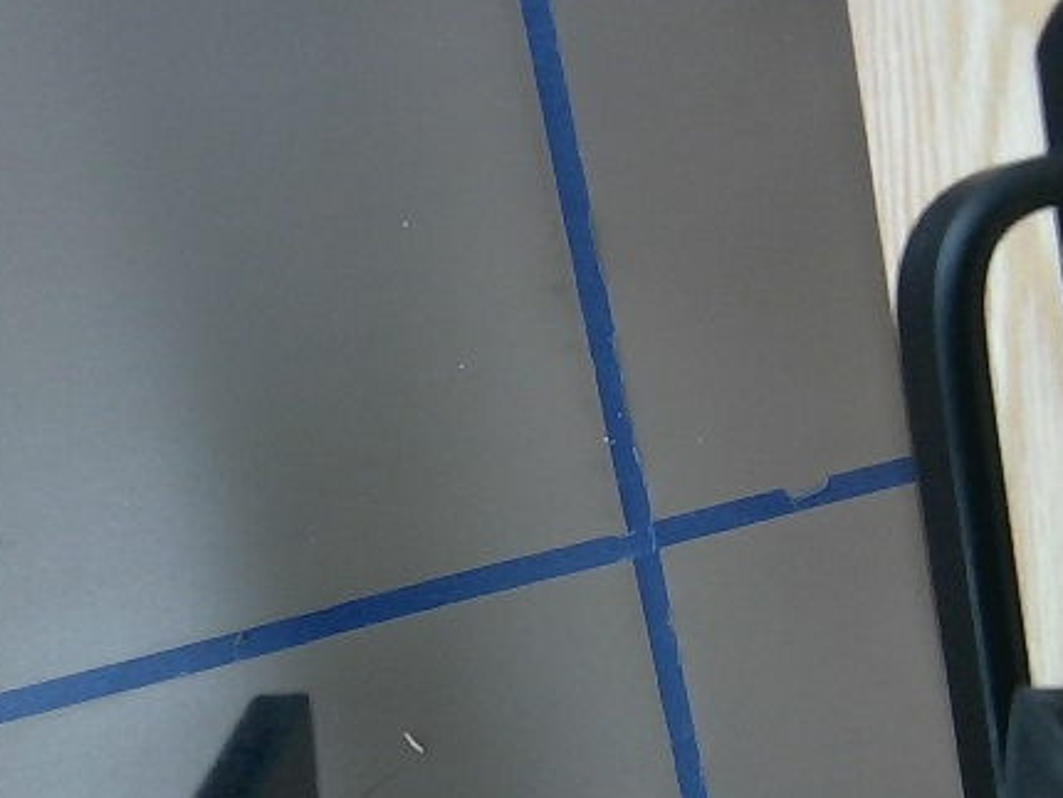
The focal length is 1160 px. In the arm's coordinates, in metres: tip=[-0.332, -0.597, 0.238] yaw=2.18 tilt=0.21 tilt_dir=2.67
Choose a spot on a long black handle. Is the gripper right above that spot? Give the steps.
Long black handle: pixel (957, 596)
Going straight down, the gripper lands at: (495, 483)
Error right in the image: about 0.046 m
Error up in the image: about 0.014 m (measured parallel to the ground, though from here the point appears below the landing spot)
Image right, in the arm's axes = (cos(yaw), sin(yaw)) = (cos(2.18), sin(2.18)) = (-0.572, 0.820)
Image up, in the arm's axes = (-sin(yaw), cos(yaw)) = (-0.820, -0.572)
Move = error right * image right + error up * image up = 0.046 * (-0.572, 0.820) + 0.014 * (-0.820, -0.572) = (-0.038, 0.030) m
Goal = tip + move = (-0.332, -0.597) + (-0.038, 0.030) = (-0.370, -0.567) m
Length of the move = sqrt((-0.038)^2 + 0.030^2) = 0.048 m
Lined up (within 0.02 m)? 0.048 >= 0.02, so no
